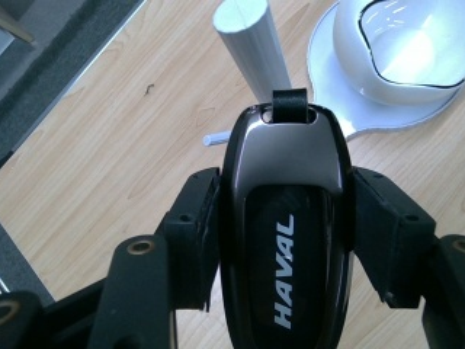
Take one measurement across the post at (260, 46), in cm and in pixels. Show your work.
Actual size: about 1.7 cm
Edge pixels: (231, 54), (278, 42)
Apparent size = sqrt((278 - 231)^2 + (54 - 42)^2) = 49 px
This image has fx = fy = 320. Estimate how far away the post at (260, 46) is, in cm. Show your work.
Depth = focal length * actual size / apparent size = 320 * 1.7 / 49 = 11.1 cm
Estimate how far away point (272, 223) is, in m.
0.094
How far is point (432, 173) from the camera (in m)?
0.323
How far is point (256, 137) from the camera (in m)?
0.096
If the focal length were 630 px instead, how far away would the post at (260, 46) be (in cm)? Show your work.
Depth = focal length * actual size / apparent size = 630 * 1.7 / 49 = 21.9 cm
